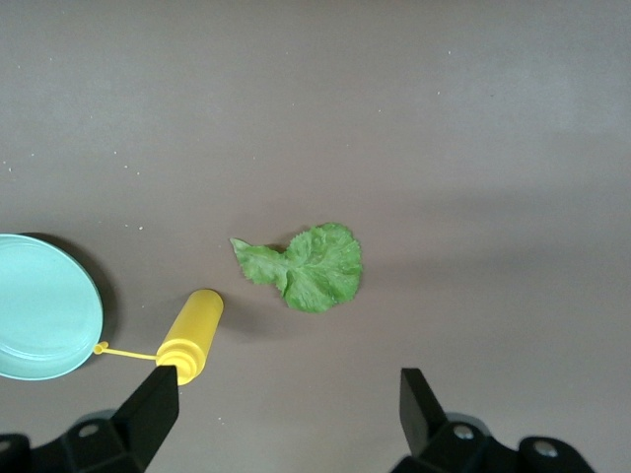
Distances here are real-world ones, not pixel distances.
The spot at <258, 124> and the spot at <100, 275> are 284 mm apart.
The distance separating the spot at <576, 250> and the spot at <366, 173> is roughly 301 mm.
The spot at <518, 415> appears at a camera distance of 566 mm.
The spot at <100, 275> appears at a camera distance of 492 mm.
